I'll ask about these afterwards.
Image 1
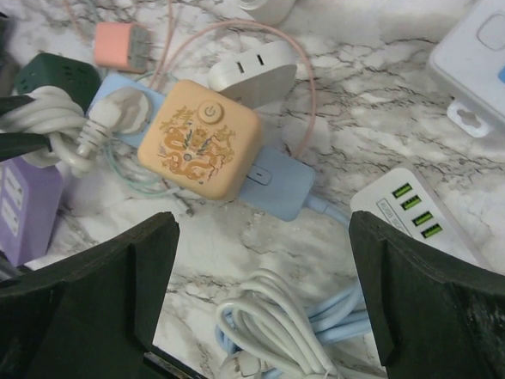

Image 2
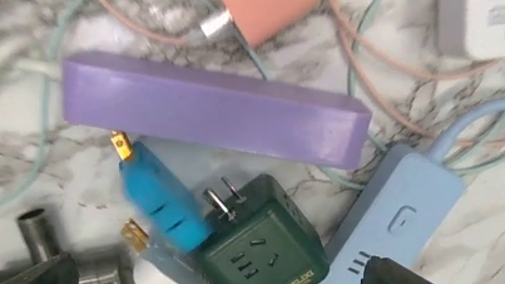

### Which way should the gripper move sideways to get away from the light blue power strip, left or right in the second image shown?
Left

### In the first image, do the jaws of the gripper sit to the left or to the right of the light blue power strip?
Right

